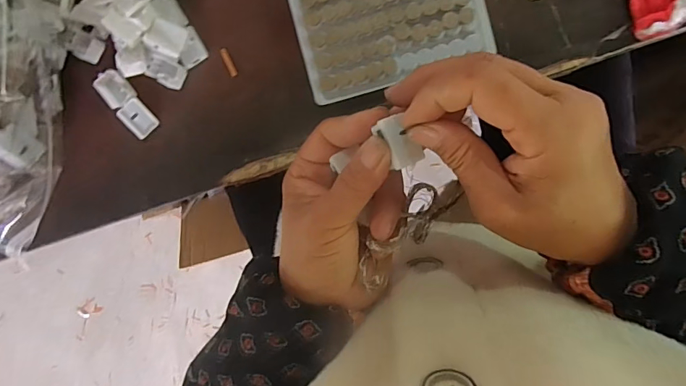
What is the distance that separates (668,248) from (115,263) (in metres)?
1.23

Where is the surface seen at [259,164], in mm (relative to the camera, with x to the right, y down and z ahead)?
(-64, -22, 338)

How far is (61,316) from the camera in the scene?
1.20 meters

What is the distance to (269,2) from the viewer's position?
1.031 feet

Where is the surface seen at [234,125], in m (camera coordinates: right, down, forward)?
(-0.083, -0.052, 0.338)

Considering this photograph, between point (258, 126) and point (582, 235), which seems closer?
point (582, 235)

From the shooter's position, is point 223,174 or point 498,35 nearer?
point 498,35

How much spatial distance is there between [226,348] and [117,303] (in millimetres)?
1060

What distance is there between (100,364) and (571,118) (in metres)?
1.37

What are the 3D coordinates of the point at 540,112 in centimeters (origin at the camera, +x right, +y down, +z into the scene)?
(8.1, -3.3, 17.9)

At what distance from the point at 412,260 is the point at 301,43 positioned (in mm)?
172

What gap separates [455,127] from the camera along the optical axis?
20.9cm

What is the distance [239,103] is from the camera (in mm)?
334

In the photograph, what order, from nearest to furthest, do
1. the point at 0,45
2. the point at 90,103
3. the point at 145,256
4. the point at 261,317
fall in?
the point at 261,317 < the point at 0,45 < the point at 90,103 < the point at 145,256

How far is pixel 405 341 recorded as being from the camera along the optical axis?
0.24 meters

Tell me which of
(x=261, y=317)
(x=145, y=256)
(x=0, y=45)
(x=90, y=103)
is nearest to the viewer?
(x=261, y=317)

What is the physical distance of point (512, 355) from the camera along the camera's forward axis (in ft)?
0.69

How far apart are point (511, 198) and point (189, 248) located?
787mm

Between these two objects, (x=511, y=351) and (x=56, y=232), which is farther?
(x=56, y=232)

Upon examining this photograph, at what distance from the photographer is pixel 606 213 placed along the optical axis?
0.20m

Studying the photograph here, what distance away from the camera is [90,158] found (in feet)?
1.14

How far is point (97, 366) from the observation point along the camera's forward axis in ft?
4.03

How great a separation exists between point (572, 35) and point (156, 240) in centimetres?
108.4
